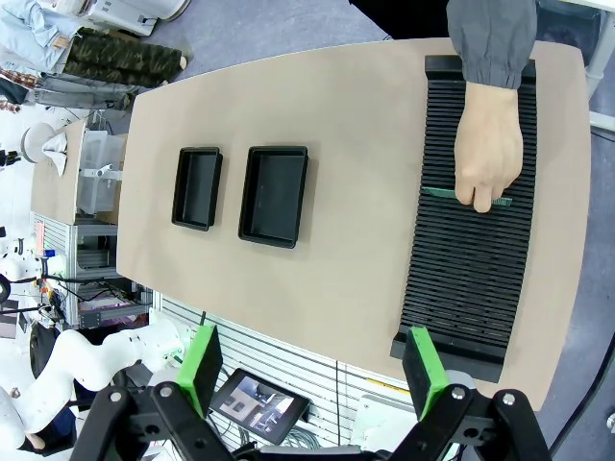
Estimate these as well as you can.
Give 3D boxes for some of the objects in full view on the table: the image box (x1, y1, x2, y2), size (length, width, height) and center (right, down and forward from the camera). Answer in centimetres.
1. black plastic tray: [238, 146, 308, 249], [19.0, 13.8, 2.2], [-6.3, -6.8, 66.9] cm

